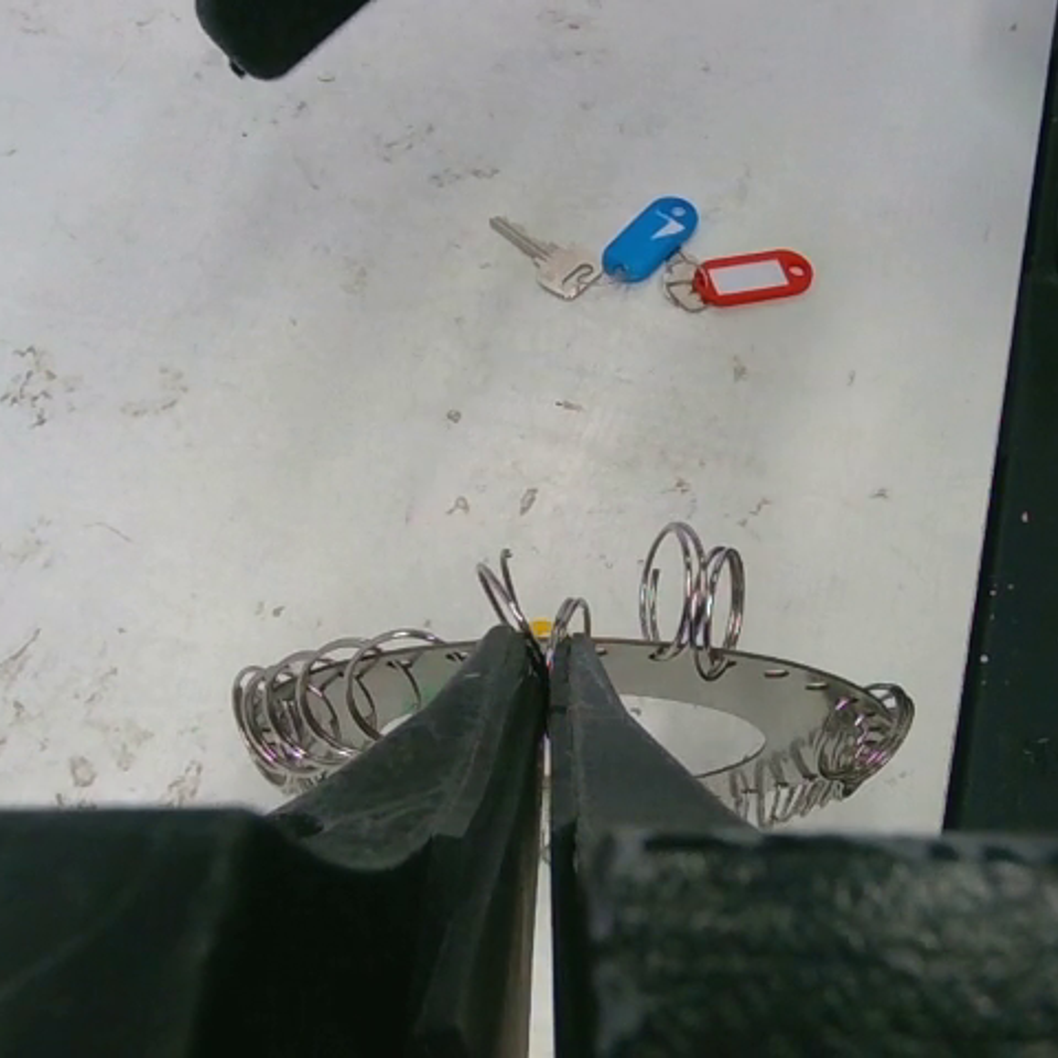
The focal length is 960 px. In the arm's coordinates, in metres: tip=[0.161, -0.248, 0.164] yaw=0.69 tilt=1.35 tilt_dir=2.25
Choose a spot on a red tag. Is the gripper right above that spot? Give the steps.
Red tag: at (759, 276)
Going straight down, the gripper lands at: (550, 829)
Offset right in the image ≈ 0.078 m
Offset up in the image ≈ 0.213 m
Image right, in the arm's axes = (cos(yaw), sin(yaw)) = (cos(0.69), sin(0.69)) = (0.771, 0.637)
Image up, in the arm's axes = (-sin(yaw), cos(yaw)) = (-0.637, 0.771)
Move = offset right * image right + offset up * image up = 0.078 * (0.771, 0.637) + 0.213 * (-0.637, 0.771) = (-0.076, 0.214) m
Target = tip + move = (0.161, -0.248) + (-0.076, 0.214) = (0.085, -0.034) m
Length of the move = sqrt((-0.076)^2 + 0.214^2) = 0.227 m
Lined up (within 0.02 m)? 0.227 >= 0.02, so no
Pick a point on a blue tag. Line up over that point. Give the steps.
Blue tag: at (649, 241)
Going straight down, the gripper lands at: (550, 829)
Offset right in the image ≈ 0.034 m
Offset up in the image ≈ 0.227 m
Image right, in the arm's axes = (cos(yaw), sin(yaw)) = (cos(0.69), sin(0.69)) = (0.771, 0.637)
Image up, in the arm's axes = (-sin(yaw), cos(yaw)) = (-0.637, 0.771)
Move = offset right * image right + offset up * image up = 0.034 * (0.771, 0.637) + 0.227 * (-0.637, 0.771) = (-0.118, 0.197) m
Target = tip + move = (0.161, -0.248) + (-0.118, 0.197) = (0.043, -0.051) m
Length of the move = sqrt((-0.118)^2 + 0.197^2) = 0.230 m
Lined up already (within 0.02 m)? 0.230 >= 0.02, so no
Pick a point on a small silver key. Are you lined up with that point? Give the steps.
Small silver key: at (565, 265)
Going straight down, the gripper lands at: (550, 829)
Offset right in the image ≈ 0.001 m
Offset up in the image ≈ 0.220 m
Image right, in the arm's axes = (cos(yaw), sin(yaw)) = (cos(0.69), sin(0.69)) = (0.771, 0.637)
Image up, in the arm's axes = (-sin(yaw), cos(yaw)) = (-0.637, 0.771)
Move = offset right * image right + offset up * image up = 0.001 * (0.771, 0.637) + 0.220 * (-0.637, 0.771) = (-0.139, 0.170) m
Target = tip + move = (0.161, -0.248) + (-0.139, 0.170) = (0.022, -0.078) m
Length of the move = sqrt((-0.139)^2 + 0.170^2) = 0.220 m
Lined up (within 0.02 m)? 0.220 >= 0.02, so no
